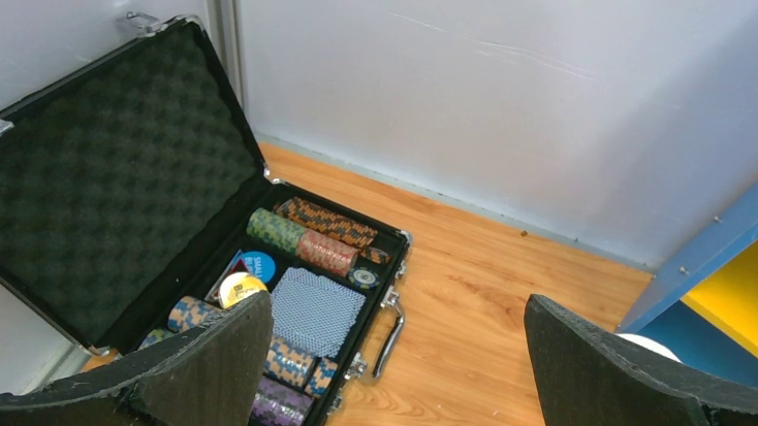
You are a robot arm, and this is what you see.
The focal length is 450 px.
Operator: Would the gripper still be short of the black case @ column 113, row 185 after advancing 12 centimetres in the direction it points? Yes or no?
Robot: Yes.
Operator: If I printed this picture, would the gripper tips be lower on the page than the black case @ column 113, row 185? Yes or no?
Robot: Yes.
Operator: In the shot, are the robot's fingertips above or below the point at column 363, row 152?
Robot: Below.
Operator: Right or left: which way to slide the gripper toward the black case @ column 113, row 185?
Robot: left
